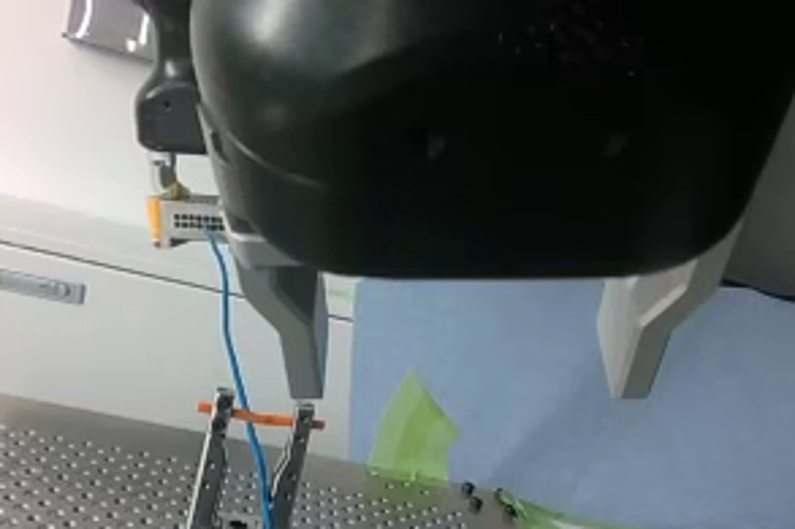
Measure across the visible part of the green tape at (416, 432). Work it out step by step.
True span: about 6.9 cm
Edges: (384, 419), (454, 440)
Span in the image = sqrt((454 - 384)^2 + (440 - 419)^2) = 73 px
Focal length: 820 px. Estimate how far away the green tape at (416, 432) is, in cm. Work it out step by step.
Distance = focal length * true span / span in the image = 820 * 6.9 / 73 = 77.5 cm
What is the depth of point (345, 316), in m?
1.129
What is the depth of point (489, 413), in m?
0.965
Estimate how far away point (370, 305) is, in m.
1.112
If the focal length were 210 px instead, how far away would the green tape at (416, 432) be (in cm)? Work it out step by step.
Distance = focal length * true span / span in the image = 210 * 6.9 / 73 = 19.8 cm
